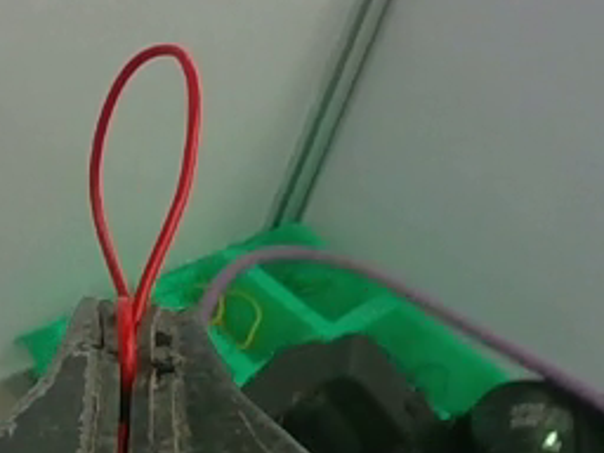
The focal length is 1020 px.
| larger camera distance the spot at pixel 440,187 or the spot at pixel 463,437 | spot at pixel 440,187 |
| larger camera distance the spot at pixel 251,416 or the spot at pixel 395,163 | spot at pixel 395,163 |
| spatial distance the spot at pixel 289,152 to the spot at pixel 281,62 (mm) | 138 |
| lens-to-spot at pixel 289,152 distance (mm) | 1127 |
| the spot at pixel 281,62 camera distance (mm) | 1015 |
| the spot at pixel 416,373 distance from lens (mm) | 1100 |
